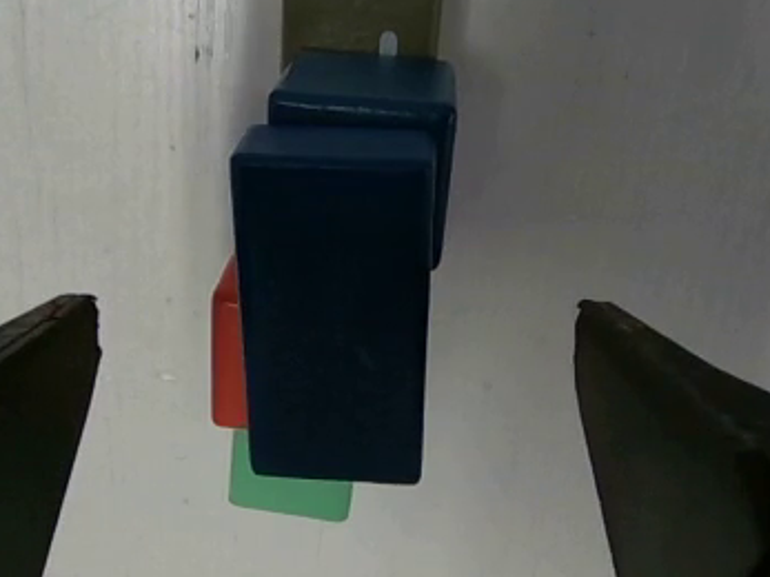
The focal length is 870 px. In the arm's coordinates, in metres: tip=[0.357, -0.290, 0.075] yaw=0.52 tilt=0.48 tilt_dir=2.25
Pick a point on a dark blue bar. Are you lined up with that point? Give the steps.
Dark blue bar: at (331, 302)
Going straight down, the gripper lands at: (331, 319)
Gap right in the picture ≈ 0.001 m
Gap up in the picture ≈ 0.010 m
Picture right, in the arm's axes = (cos(yaw), sin(yaw)) = (cos(0.52), sin(0.52)) = (0.868, 0.497)
Picture up, in the arm's axes = (-sin(yaw), cos(yaw)) = (-0.497, 0.868)
Move = gap right × picture right + gap up × picture up = 0.001 × (0.868, 0.497) + 0.010 × (-0.497, 0.868) = (-0.004, 0.009) m
Target = tip + move = (0.357, -0.290) + (-0.004, 0.009) = (0.353, -0.281) m
Distance to move = √((-0.004)² + 0.009²) = 0.010 m
Lined up (within 0.02 m)? 0.010 < 0.02, so yes
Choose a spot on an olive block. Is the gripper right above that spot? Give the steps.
Olive block: at (369, 5)
Going straight down, the gripper lands at: (331, 319)
Gap right in the picture ≈ 0.003 m
Gap up in the picture ≈ 0.048 m
Picture right, in the arm's axes = (cos(yaw), sin(yaw)) = (cos(0.52), sin(0.52)) = (0.868, 0.497)
Picture up, in the arm's axes = (-sin(yaw), cos(yaw)) = (-0.497, 0.868)
Move = gap right × picture right + gap up × picture up = 0.003 × (0.868, 0.497) + 0.048 × (-0.497, 0.868) = (-0.021, 0.043) m
Target = tip + move = (0.357, -0.290) + (-0.021, 0.043) = (0.336, -0.247) m
Distance to move = √((-0.021)² + 0.043²) = 0.048 m
Lined up (within 0.02 m)? 0.048 ≥ 0.02, so no
